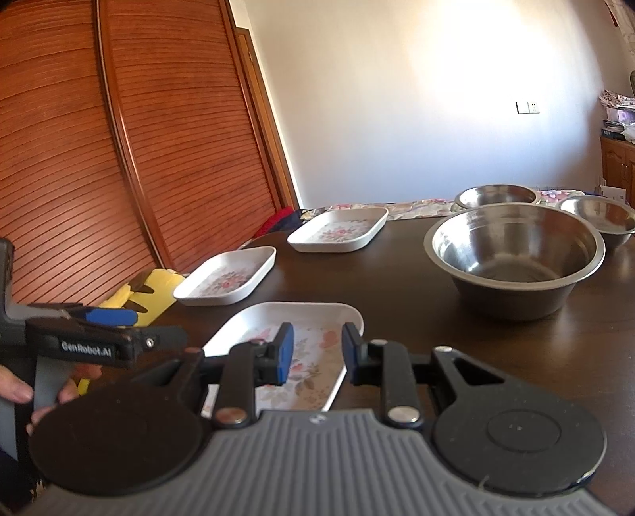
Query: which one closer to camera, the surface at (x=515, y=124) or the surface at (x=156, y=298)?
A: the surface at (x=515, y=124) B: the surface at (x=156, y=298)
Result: B: the surface at (x=156, y=298)
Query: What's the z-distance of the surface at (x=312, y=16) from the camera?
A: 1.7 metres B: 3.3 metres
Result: A: 1.7 metres
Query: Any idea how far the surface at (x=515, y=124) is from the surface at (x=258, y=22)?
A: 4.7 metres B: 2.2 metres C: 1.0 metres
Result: B: 2.2 metres
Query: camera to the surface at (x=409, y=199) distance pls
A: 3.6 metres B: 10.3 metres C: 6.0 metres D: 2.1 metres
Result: D: 2.1 metres
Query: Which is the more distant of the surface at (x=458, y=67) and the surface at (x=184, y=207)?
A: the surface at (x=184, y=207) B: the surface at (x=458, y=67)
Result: B: the surface at (x=458, y=67)
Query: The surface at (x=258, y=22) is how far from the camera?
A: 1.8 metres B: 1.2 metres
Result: A: 1.8 metres
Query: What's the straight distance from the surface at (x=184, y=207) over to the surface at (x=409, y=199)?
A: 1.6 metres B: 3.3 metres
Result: A: 1.6 metres
